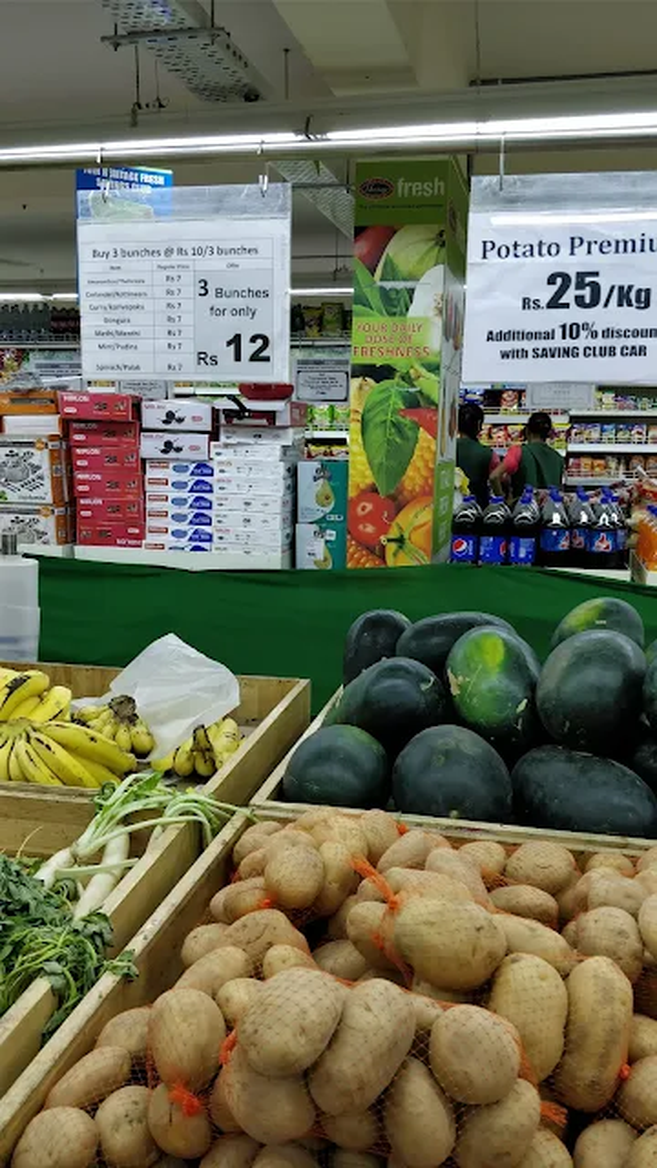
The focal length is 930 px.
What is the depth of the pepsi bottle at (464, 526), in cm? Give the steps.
Edges: (469, 496), (464, 564)
Real span ~ 33.1 cm
Apparent span = sqrt((469 - 464)**2 + (564 - 496)**2) = 68 px
Depth = focal length * real span / apparent span = 930 * 33.1 / 68 = 452.7 cm
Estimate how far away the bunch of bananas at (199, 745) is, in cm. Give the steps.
Edges: (163, 774), (235, 721)
Real span ~ 20.4 cm
Apparent span = sqrt((235 - 163)**2 + (774 - 721)**2) = 89 px
Depth = focal length * real span / apparent span = 930 * 20.4 / 89 = 213.2 cm
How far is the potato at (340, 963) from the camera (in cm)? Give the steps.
Edges: (326, 943), (358, 979)
Real span ~ 5.8 cm
Apparent span = sqrt((358 - 326)**2 + (979 - 943)**2) = 48 px
Depth = focal length * real span / apparent span = 930 * 5.8 / 48 = 112.4 cm
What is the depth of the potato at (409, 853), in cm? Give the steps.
Edges: (382, 873), (435, 831)
Real span ~ 9.1 cm
Apparent span = sqrt((435 - 382)**2 + (873 - 831)**2) = 68 px
Depth = focal length * real span / apparent span = 930 * 9.1 / 68 = 124.5 cm
